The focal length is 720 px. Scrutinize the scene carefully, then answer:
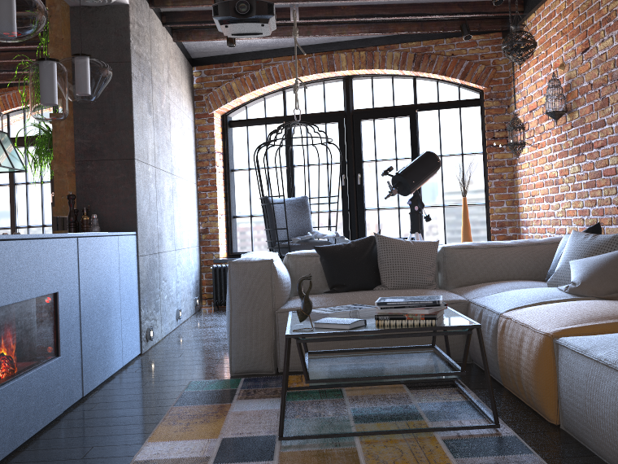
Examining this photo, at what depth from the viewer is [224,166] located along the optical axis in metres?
8.06

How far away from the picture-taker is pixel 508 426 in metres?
2.84

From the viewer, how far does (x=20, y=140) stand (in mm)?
8702

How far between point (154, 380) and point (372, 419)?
1568 millimetres

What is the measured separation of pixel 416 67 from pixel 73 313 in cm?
469

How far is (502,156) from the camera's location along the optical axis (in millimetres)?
6975

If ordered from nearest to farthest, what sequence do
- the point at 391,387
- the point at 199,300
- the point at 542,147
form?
the point at 391,387 → the point at 542,147 → the point at 199,300

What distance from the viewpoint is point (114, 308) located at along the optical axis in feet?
14.3

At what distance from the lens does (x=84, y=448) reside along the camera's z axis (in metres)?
2.86

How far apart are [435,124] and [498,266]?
1611 inches

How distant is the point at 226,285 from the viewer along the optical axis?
298 inches

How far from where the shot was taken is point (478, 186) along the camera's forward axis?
44.0 metres

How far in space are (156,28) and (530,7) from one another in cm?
315

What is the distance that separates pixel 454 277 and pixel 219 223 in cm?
366

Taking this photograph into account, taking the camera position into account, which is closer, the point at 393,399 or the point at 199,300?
the point at 393,399

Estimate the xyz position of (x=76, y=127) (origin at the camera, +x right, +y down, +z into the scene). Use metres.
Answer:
(-1.59, -0.72, 4.98)

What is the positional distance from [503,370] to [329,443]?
1059mm

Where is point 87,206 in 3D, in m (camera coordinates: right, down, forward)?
(-1.51, -0.18, 4.98)

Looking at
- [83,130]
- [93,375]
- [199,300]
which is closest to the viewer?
[93,375]

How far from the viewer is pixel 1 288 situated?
2760mm

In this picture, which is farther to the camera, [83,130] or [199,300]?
[199,300]

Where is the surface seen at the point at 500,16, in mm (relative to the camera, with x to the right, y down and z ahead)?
(1801, -2022, 6659)

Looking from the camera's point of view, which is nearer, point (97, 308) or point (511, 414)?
point (511, 414)
